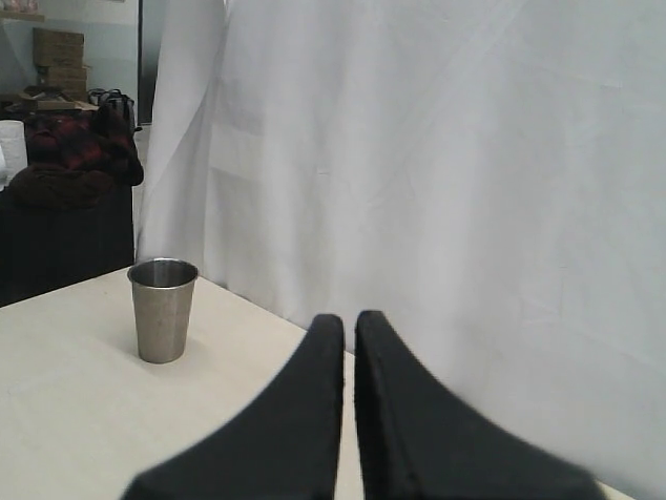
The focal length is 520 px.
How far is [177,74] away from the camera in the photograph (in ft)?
2.722

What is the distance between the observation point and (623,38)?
54.2 centimetres

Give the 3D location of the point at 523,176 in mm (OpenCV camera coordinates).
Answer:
(231, -89, 627)

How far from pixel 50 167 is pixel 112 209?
0.128 metres

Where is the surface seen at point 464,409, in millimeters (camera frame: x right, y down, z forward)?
(19, 23, 77)

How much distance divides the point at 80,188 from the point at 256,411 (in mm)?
942

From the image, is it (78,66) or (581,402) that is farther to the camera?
(78,66)

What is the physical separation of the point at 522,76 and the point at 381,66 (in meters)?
0.181

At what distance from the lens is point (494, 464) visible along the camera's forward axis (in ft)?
0.193

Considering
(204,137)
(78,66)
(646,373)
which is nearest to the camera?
(646,373)

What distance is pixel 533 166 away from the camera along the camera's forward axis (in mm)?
619

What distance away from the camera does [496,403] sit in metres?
0.732

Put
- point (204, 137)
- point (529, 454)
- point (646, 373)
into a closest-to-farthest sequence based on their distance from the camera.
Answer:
point (529, 454) < point (646, 373) < point (204, 137)

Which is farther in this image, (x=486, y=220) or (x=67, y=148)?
(x=67, y=148)

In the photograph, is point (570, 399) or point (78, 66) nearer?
point (570, 399)

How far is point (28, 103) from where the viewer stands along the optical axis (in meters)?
3.337

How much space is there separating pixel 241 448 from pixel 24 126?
119.6 cm

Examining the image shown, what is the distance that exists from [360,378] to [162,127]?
85.9 cm

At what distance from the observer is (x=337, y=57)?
2.333 ft

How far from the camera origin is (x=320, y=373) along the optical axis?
0.088 metres

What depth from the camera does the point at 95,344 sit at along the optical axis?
0.738 metres

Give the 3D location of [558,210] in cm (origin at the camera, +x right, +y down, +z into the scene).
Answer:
(26.7, -4.7, 61.8)

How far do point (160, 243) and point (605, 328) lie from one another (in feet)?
2.435
